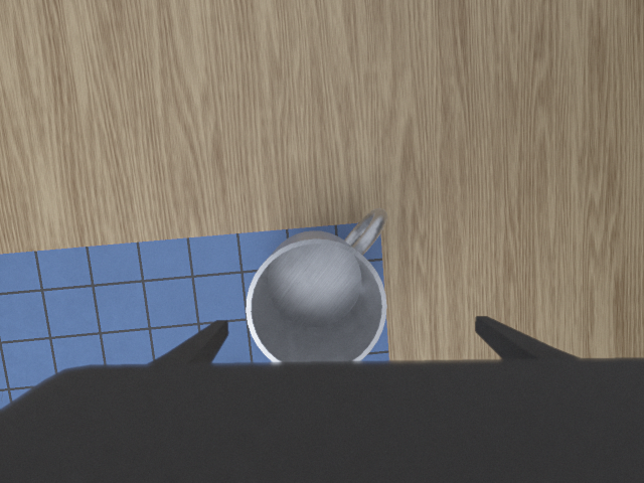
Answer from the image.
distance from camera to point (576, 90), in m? 0.291 m or so.
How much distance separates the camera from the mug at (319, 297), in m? Depth: 0.295 m.
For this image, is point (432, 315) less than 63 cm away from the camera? Yep.
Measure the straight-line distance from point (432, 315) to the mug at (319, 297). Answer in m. My estimate is 0.108 m.
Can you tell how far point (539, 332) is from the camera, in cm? Estimated at 31.1 cm.
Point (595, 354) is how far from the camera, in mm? 316 mm or so.
